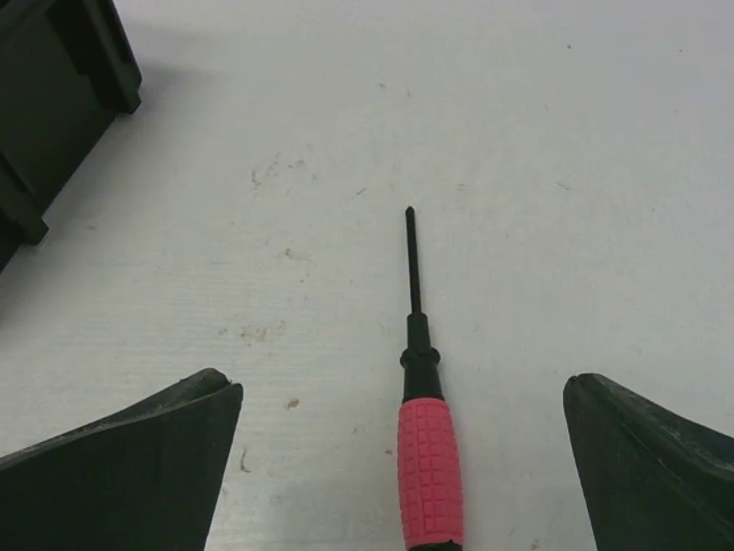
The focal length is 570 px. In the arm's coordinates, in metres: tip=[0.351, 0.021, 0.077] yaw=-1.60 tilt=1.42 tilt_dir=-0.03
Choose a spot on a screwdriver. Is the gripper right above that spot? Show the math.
Screwdriver: pixel (429, 471)
Going straight down, the gripper lands at: (388, 469)
Error right in the image ≈ 0.014 m
Error up in the image ≈ -0.007 m
Image right, in the arm's axes = (cos(yaw), sin(yaw)) = (cos(-1.60), sin(-1.60)) = (-0.029, -1.000)
Image up, in the arm's axes = (-sin(yaw), cos(yaw)) = (1.000, -0.029)
Move = error right × image right + error up × image up = 0.014 × (-0.029, -1.000) + (-0.007) × (1.000, -0.029) = (-0.007, -0.014) m
Target = tip + move = (0.351, 0.021) + (-0.007, -0.014) = (0.344, 0.007) m
Length of the move = √((-0.007)² + (-0.014)²) = 0.016 m
Lined up (within 0.02 m)? 0.016 < 0.02, so yes
